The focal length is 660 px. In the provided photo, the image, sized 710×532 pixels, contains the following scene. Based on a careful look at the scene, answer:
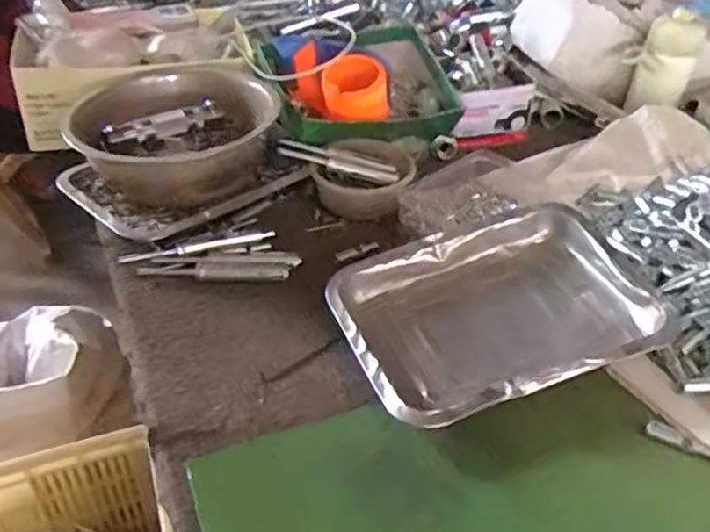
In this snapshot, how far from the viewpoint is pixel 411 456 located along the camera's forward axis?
47.9 cm

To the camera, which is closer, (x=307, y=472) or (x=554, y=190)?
(x=307, y=472)

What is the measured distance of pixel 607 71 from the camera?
2.915ft

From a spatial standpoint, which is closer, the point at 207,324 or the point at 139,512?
the point at 207,324

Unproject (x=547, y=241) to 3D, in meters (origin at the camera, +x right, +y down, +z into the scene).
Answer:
(0.184, -0.023, 0.634)

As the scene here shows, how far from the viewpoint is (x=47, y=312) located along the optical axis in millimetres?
1106

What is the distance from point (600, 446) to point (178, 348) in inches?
13.55

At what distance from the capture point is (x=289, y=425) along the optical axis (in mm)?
500

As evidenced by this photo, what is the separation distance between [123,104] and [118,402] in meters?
0.488

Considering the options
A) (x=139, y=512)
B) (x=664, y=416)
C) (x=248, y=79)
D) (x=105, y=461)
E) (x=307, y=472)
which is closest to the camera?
(x=307, y=472)

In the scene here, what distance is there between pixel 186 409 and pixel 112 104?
0.414 m

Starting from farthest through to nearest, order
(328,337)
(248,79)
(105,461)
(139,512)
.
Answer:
(139,512)
(105,461)
(248,79)
(328,337)

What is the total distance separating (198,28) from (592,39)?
0.529 m

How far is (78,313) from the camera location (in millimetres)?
1063

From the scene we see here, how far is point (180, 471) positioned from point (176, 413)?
0.055 m

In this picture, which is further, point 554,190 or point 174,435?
point 554,190

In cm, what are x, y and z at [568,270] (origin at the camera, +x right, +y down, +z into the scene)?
(19.6, 0.4, 61.2)

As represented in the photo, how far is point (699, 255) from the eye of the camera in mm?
615

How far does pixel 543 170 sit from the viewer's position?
0.790m

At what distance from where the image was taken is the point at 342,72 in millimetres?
774

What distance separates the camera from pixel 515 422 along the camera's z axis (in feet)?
1.663

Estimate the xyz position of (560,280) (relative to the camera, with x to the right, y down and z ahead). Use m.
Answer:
(0.187, 0.013, 0.605)

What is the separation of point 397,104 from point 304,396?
1.545 ft
